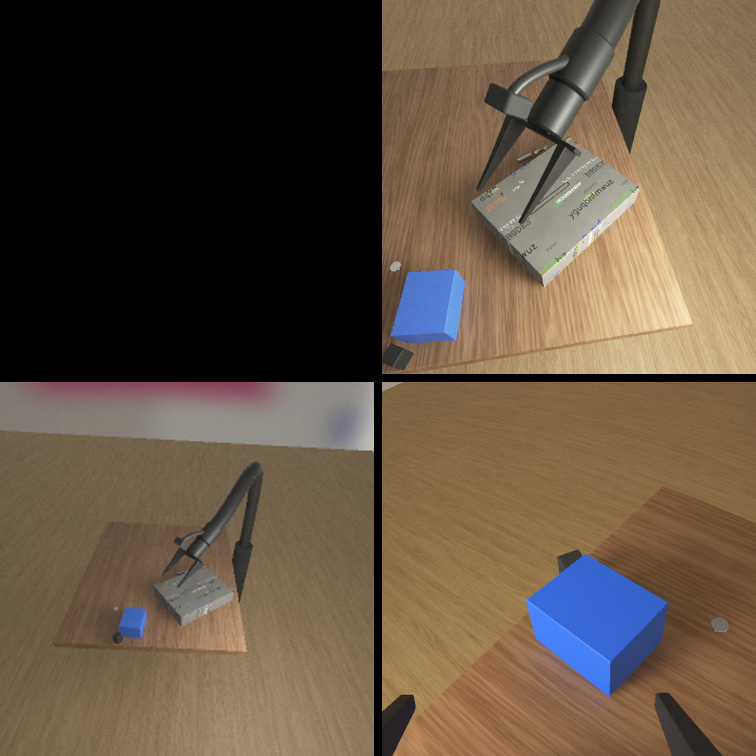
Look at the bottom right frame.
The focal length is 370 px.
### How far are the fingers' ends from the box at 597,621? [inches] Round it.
The box at 597,621 is 7 inches away.

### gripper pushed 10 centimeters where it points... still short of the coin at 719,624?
yes

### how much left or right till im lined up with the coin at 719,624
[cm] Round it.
Just about 16 centimeters to the right.

